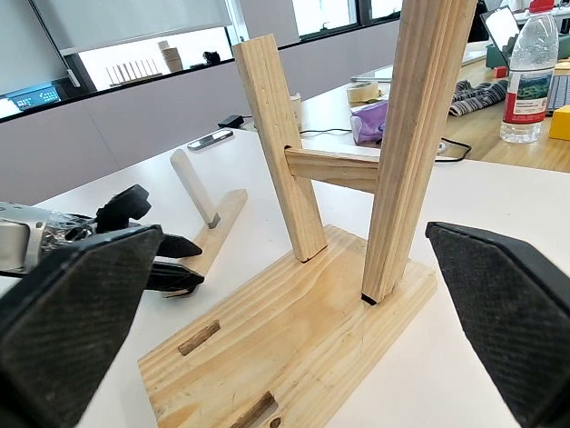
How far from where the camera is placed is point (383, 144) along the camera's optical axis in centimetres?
15.5

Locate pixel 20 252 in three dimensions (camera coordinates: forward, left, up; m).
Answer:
(0.252, 0.238, -0.035)

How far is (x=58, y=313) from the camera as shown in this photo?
54mm

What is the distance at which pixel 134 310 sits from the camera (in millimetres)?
80

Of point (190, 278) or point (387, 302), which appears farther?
point (190, 278)

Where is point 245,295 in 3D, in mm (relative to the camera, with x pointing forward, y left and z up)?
(277, 40, -82)

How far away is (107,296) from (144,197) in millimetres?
250

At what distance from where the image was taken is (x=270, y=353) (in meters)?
0.216

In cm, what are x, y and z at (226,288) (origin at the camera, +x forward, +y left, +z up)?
(32.8, 7.0, -8.9)

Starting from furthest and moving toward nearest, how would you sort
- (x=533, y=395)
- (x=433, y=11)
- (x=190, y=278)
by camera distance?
(x=190, y=278) > (x=433, y=11) > (x=533, y=395)

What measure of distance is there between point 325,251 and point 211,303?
14.3 centimetres

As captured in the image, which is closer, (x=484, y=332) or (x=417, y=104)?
(x=484, y=332)

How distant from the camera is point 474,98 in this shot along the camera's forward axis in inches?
25.92

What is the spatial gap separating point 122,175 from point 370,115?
725mm

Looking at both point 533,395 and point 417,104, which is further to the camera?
point 417,104

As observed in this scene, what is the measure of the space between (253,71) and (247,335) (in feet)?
0.717

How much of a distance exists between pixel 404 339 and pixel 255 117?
0.225 metres

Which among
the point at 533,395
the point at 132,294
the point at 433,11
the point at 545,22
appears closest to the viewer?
the point at 533,395

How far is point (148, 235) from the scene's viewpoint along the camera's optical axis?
88 millimetres

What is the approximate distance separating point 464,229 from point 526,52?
552 mm

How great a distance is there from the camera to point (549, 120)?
51.7 centimetres

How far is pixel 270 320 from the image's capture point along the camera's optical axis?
24.2 centimetres

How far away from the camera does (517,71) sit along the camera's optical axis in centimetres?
44.2
